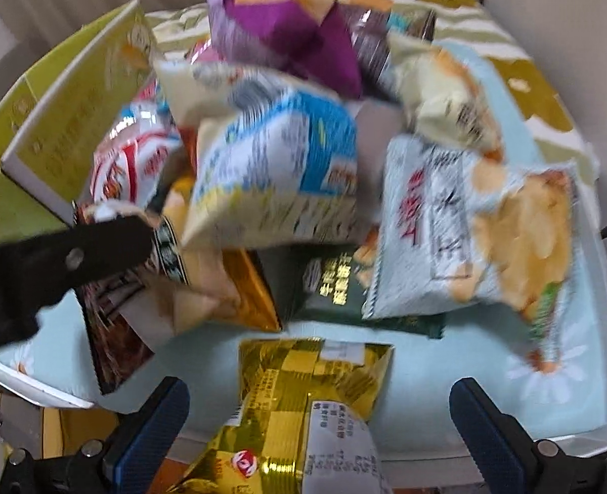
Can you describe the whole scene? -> A black gripper reaches over a pale blue surface with a daisy print, where many colorful snack packets are piled together. A shiny gold packet sits near the gripper's fingers, and a green box stands at the upper left. Striped fabric is visible in the background.
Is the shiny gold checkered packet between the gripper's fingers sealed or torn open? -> It looks sealed
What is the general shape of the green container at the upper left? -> Rectangular box
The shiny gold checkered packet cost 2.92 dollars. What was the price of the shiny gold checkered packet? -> The shiny gold checkered packet cost 2.92 dollars.
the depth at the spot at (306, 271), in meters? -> about 0.18 meters
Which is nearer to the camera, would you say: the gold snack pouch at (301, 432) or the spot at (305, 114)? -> the gold snack pouch at (301, 432)
